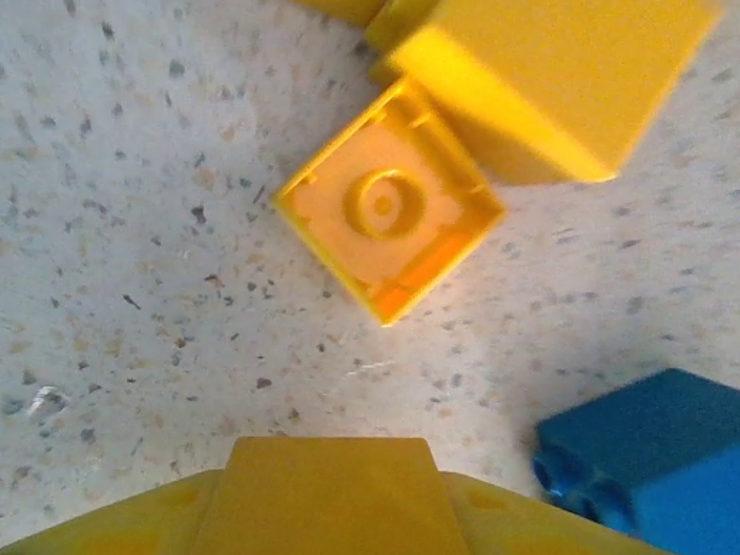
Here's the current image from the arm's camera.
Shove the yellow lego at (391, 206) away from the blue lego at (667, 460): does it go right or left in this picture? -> left
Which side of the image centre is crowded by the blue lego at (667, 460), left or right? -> right
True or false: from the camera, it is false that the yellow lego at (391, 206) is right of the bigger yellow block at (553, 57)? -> true
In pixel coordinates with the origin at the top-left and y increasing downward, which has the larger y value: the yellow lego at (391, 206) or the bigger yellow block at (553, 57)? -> the yellow lego
